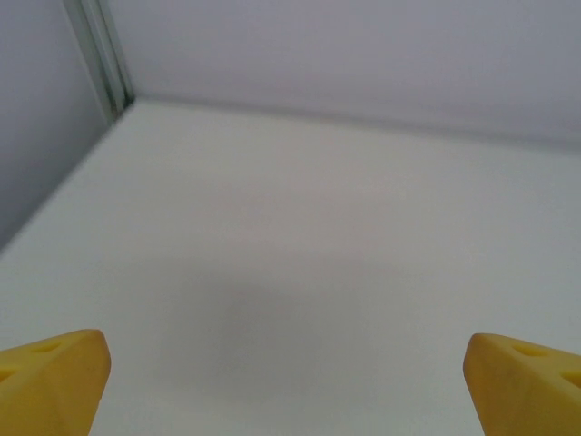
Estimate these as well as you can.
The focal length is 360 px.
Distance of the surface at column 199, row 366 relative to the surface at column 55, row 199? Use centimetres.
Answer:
Best guess: 22.3 cm.
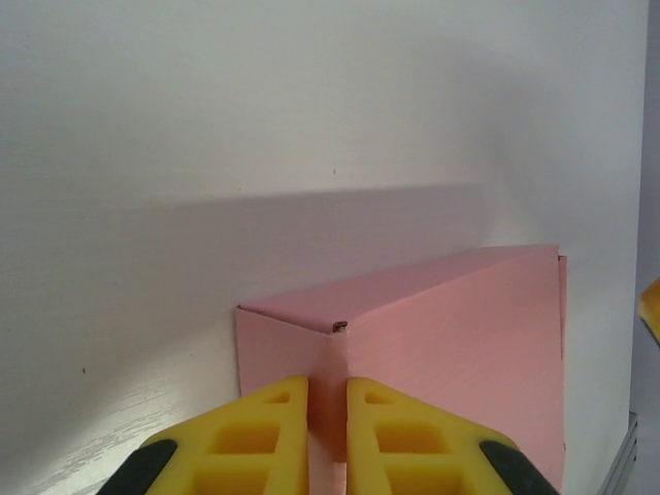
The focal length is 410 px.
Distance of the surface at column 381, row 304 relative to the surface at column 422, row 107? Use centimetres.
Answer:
Best guess: 11.5 cm.
